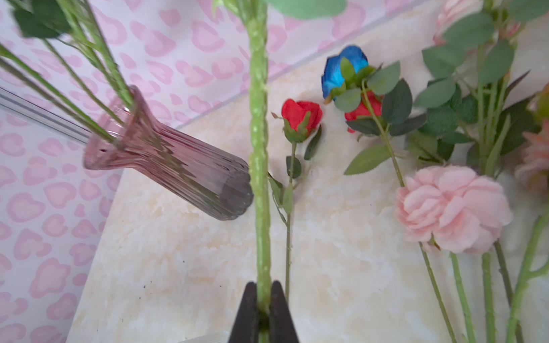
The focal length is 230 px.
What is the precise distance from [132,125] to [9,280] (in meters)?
0.653

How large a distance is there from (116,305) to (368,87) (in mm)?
602

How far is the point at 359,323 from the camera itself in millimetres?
236

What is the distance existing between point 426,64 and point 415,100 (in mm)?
47

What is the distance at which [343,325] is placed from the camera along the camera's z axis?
24.2 cm

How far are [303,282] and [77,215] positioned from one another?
2.383 ft

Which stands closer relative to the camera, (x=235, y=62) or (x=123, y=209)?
(x=235, y=62)

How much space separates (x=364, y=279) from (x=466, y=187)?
4.99 inches

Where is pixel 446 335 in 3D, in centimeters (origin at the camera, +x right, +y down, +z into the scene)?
(14.4, 12.9, 20.2)

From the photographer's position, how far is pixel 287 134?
333 mm

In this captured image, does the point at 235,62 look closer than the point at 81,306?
Yes

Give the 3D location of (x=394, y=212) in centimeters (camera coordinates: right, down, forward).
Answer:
(13.0, 4.1, 25.7)

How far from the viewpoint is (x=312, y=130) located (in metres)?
0.339

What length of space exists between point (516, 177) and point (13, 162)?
0.954 metres

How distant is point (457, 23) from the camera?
0.811ft

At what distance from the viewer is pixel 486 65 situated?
22.7 centimetres

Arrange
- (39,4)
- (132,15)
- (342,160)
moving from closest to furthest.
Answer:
1. (39,4)
2. (342,160)
3. (132,15)

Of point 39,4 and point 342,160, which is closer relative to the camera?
point 39,4

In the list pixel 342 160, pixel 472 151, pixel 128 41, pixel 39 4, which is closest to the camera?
pixel 39 4

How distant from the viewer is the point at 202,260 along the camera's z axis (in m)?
0.378

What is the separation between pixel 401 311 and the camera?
223mm

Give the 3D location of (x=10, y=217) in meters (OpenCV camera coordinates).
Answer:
(-0.666, 0.107, 0.527)

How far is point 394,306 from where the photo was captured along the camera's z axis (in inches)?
8.93
